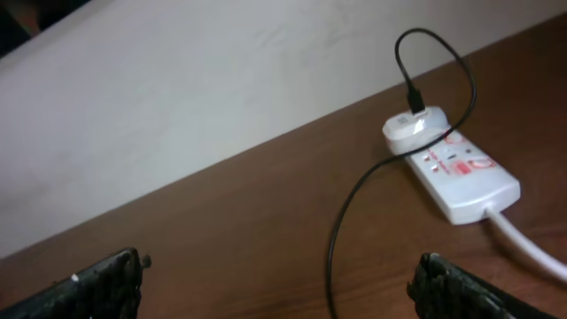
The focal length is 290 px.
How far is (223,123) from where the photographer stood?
0.629 meters

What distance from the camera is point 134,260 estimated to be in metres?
0.091

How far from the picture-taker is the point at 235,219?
0.454 metres

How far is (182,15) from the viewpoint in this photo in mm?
528

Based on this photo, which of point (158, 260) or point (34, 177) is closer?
point (158, 260)

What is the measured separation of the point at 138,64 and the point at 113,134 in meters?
0.177

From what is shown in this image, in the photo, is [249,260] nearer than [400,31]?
Yes

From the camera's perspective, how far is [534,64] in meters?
0.431

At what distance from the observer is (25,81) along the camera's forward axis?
58.8 cm

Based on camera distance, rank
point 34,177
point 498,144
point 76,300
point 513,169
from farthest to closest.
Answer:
point 34,177, point 498,144, point 513,169, point 76,300

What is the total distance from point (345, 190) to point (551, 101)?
27.3cm

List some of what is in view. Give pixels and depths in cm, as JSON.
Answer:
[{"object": "socket", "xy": [462, 173], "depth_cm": 28.6}]

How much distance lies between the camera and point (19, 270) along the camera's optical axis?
2.320ft

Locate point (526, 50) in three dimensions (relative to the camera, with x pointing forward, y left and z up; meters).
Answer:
(0.471, -0.406, 0.179)

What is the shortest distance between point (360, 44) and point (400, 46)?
7.8cm

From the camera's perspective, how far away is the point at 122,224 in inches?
25.28

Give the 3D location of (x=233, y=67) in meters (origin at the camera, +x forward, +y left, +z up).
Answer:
(0.572, 0.094, 0.181)

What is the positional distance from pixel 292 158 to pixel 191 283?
0.265 metres
